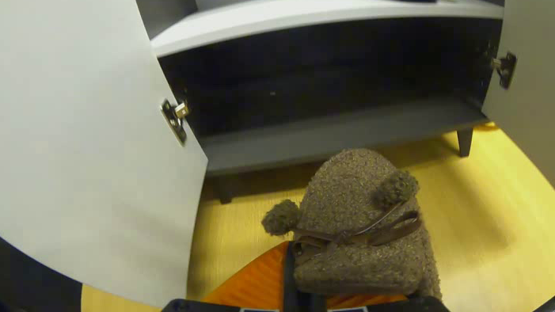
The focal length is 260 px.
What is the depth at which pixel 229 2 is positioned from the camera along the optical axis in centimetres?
42.2

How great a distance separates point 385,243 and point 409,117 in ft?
1.016

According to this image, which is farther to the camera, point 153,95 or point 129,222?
point 153,95

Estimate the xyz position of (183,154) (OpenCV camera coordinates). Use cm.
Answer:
(-11.5, 0.0, 29.5)

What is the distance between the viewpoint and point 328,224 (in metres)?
0.115

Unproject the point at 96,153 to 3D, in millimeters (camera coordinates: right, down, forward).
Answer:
(-136, 3, 154)

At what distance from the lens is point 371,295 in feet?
0.280

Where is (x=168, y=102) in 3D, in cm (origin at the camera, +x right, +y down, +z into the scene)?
(-12.6, -6.5, 26.4)

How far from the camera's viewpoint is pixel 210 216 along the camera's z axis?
44.5 cm

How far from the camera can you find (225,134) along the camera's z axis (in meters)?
0.407

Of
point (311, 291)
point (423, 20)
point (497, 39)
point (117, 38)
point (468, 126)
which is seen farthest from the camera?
point (423, 20)

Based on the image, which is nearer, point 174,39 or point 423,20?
point 174,39

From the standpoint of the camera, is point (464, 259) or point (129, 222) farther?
point (464, 259)

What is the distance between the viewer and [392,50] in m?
0.479

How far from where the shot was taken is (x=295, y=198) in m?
0.440

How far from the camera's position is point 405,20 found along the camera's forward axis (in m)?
0.420

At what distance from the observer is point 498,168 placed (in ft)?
1.154

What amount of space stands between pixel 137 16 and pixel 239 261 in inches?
15.81

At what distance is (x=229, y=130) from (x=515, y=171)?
0.558 meters

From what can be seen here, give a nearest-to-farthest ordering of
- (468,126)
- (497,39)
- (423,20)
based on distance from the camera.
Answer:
(497,39) → (468,126) → (423,20)

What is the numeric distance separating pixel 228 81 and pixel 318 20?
13.58 inches

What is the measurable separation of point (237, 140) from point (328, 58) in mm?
290
